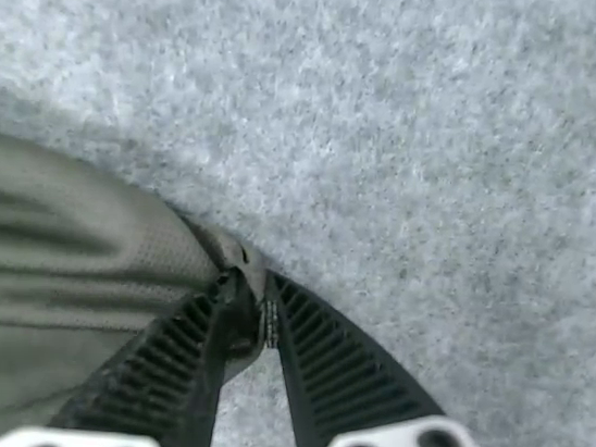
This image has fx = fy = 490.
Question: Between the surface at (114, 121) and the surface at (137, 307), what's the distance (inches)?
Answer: Around 1.8 inches.

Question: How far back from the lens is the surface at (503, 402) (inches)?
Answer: The camera is 5.6 inches from the surface at (503, 402).

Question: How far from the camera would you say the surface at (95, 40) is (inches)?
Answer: Depth: 4.2 inches.

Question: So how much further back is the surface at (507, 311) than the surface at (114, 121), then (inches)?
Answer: That's about 0.8 inches.

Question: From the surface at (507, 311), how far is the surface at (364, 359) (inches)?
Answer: The distance is about 2.1 inches.

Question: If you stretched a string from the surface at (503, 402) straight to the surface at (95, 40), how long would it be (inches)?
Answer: Roughly 5.5 inches in a straight line.

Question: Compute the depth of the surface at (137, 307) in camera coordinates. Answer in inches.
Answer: It's about 4.8 inches away.

